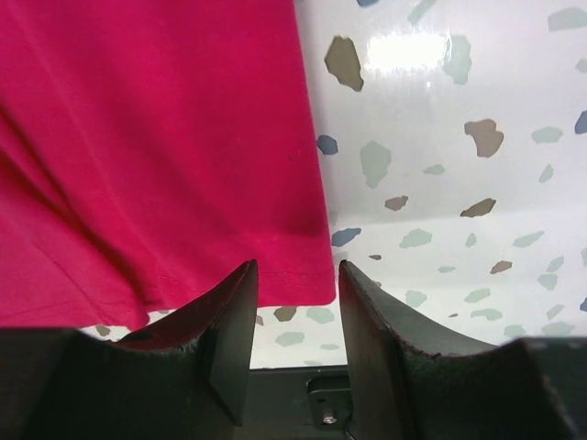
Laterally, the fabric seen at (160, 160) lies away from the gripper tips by 2 inches left.
